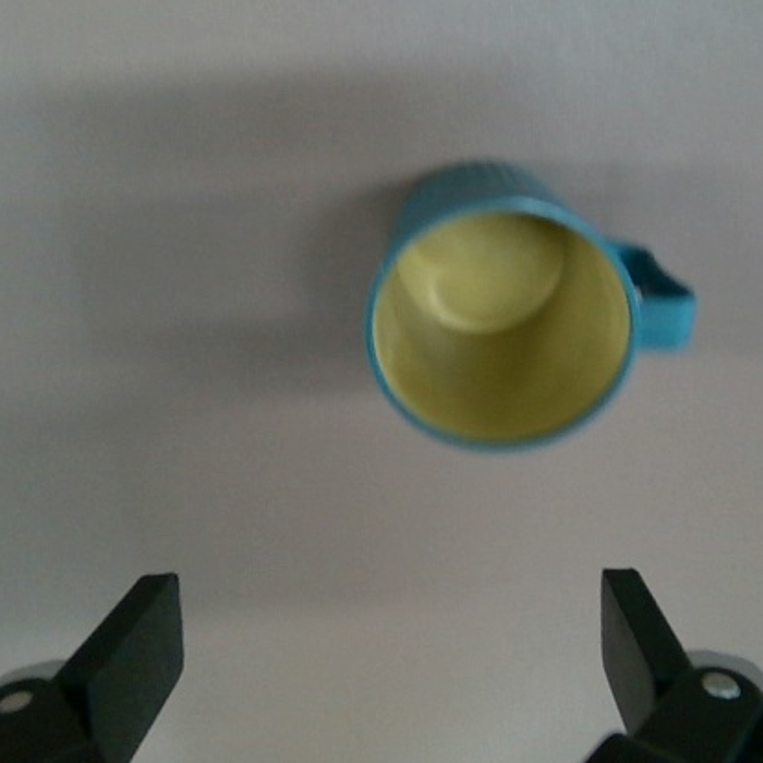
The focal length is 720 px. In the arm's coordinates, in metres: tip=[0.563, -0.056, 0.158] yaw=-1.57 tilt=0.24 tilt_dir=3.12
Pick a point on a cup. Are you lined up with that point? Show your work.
Cup: at (505, 328)
Where the gripper would land: (412, 331)
Error right in the picture ≈ 0.041 m
Error up in the picture ≈ 0.001 m
Picture right, in the arm's axes = (cos(yaw), sin(yaw)) = (cos(-1.57), sin(-1.57)) = (0.001, -1.000)
Picture up, in the arm's axes = (-sin(yaw), cos(yaw)) = (1.000, 0.001)
Move = error right × picture right + error up × picture up = 0.041 × (0.001, -1.000) + 0.001 × (1.000, 0.001) = (0.001, -0.041) m
Target = tip + move = (0.563, -0.056) + (0.001, -0.041) = (0.564, -0.097) m
Length of the move = √(0.001² + (-0.041)²) = 0.041 m
Lined up (within 0.02 m)? 0.041 ≥ 0.02, so no
